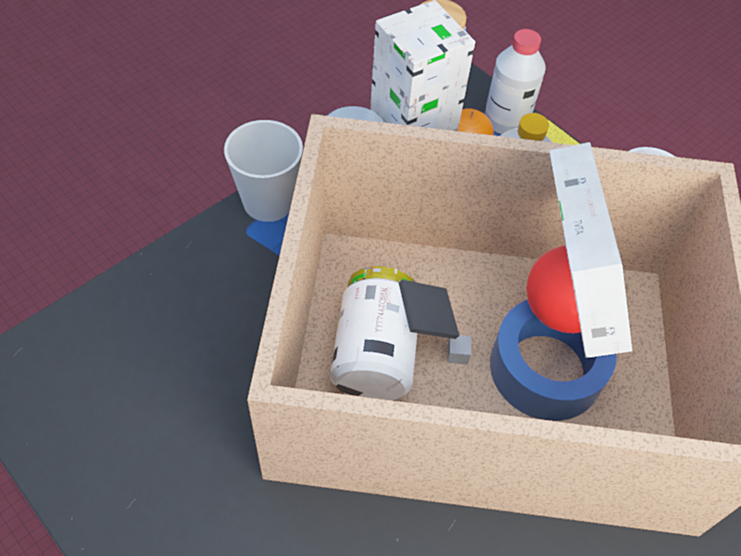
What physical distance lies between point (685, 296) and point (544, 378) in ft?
0.57

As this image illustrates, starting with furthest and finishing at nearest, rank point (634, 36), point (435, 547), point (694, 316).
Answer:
1. point (634, 36)
2. point (694, 316)
3. point (435, 547)

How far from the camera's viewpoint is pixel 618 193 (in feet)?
2.55

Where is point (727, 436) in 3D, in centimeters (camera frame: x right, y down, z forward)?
(29.5, 13.1, 65.5)

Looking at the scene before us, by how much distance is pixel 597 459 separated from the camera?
0.60 meters

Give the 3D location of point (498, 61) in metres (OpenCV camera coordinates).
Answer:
(0.150, -0.253, 0.928)

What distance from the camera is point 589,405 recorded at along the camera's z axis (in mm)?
768

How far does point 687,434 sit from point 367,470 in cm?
30.4

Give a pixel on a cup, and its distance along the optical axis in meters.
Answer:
[265,157], 0.895 meters

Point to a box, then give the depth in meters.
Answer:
(420,68), 0.757 meters

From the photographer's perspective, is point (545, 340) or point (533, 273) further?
point (545, 340)

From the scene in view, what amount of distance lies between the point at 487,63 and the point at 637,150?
120.0cm

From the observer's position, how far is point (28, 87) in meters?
1.88

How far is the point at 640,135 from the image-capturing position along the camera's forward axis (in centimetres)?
188.3

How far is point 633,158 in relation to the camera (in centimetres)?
74.3

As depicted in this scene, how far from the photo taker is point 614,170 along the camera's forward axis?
0.75 metres

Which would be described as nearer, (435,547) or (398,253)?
(435,547)

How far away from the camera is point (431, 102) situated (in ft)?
2.65

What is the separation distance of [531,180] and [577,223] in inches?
6.70
